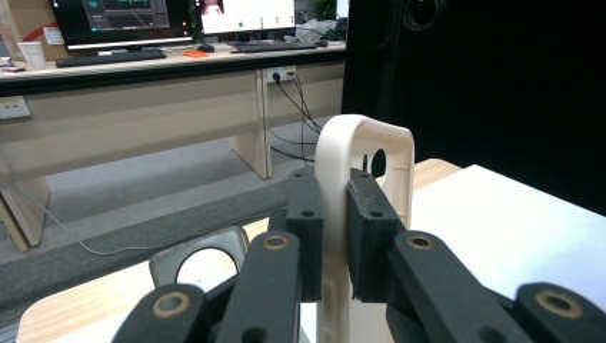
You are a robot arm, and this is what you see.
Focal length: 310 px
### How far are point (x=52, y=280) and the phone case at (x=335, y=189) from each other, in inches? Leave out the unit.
63.1

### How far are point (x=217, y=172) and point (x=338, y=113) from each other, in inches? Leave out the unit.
33.7

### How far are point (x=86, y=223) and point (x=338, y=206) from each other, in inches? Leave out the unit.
73.2

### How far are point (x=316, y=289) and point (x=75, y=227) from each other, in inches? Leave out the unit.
73.5

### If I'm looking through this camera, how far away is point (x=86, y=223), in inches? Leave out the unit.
61.7

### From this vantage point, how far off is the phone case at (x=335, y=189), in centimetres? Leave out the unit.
10.0

